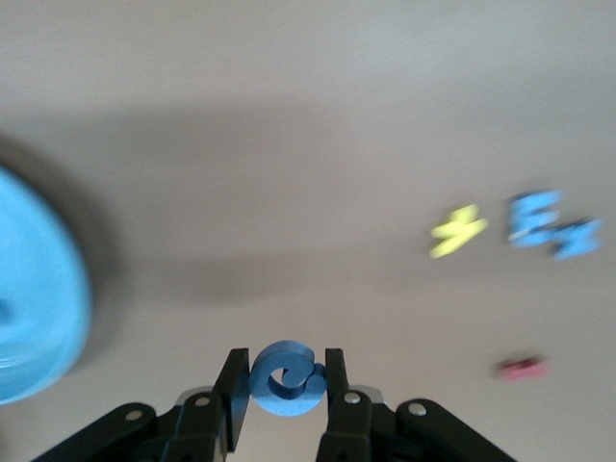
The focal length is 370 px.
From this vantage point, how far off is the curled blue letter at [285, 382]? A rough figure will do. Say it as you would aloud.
Fifteen centimetres
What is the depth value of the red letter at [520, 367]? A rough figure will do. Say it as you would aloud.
Thirty-one centimetres
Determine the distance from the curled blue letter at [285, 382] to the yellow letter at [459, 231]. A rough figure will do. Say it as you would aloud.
Sixteen centimetres
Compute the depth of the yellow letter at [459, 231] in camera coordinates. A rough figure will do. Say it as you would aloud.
Twenty-five centimetres
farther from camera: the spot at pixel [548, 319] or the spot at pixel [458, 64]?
The spot at pixel [548, 319]
